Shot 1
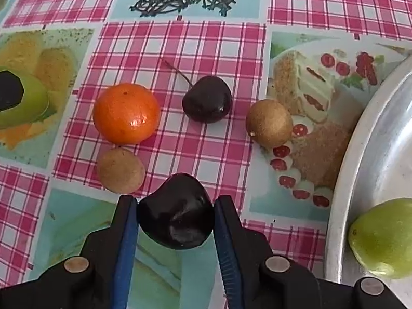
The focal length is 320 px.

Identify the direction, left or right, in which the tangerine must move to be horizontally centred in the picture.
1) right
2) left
1
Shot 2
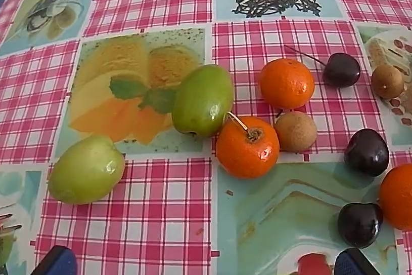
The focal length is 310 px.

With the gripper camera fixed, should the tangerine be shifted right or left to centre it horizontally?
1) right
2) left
2
